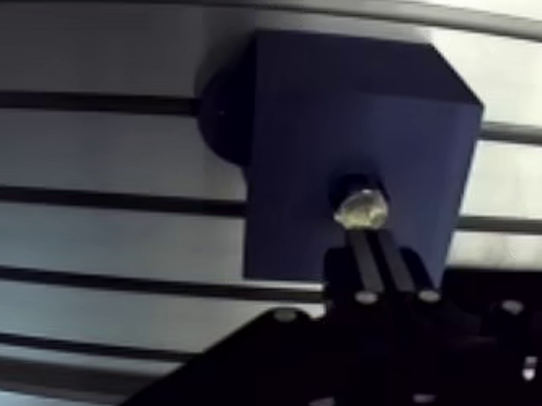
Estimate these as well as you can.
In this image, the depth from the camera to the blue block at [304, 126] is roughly 0.197 metres.
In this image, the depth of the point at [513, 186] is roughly 0.288 metres.
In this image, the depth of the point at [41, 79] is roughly 0.259 metres.
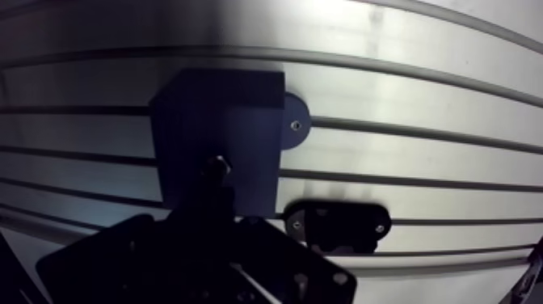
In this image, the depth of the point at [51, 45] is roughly 0.205 metres.
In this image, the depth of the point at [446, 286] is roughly 0.331 metres.
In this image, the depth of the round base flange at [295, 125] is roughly 0.231 metres.
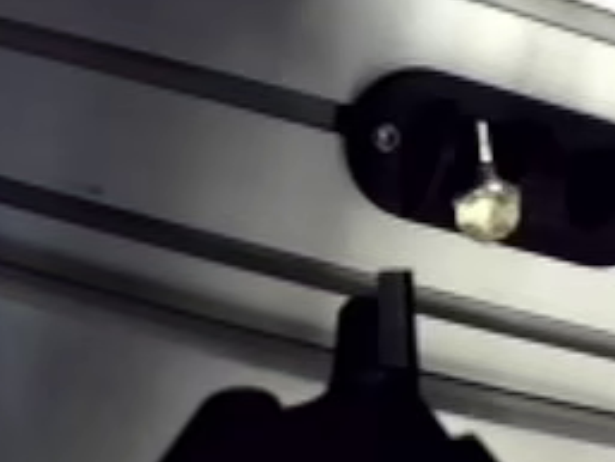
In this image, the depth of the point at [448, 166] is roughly 0.238 metres.
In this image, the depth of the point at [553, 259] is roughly 0.276 metres.
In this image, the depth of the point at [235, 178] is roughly 0.283 metres.
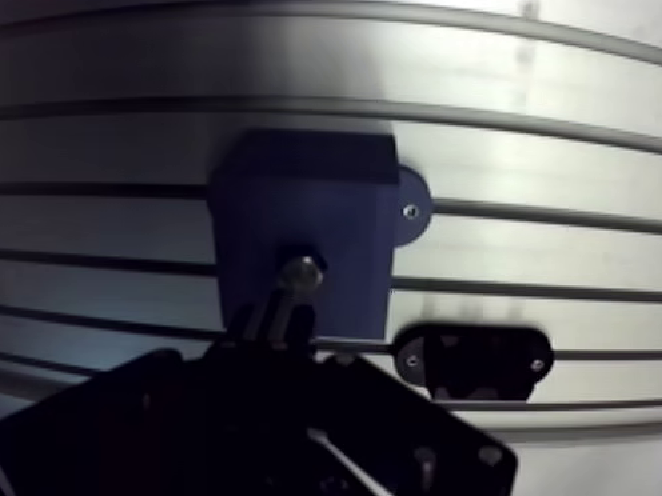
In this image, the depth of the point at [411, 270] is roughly 0.287 metres.
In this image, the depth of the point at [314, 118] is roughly 0.251 metres.
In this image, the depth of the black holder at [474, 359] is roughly 0.294 metres.
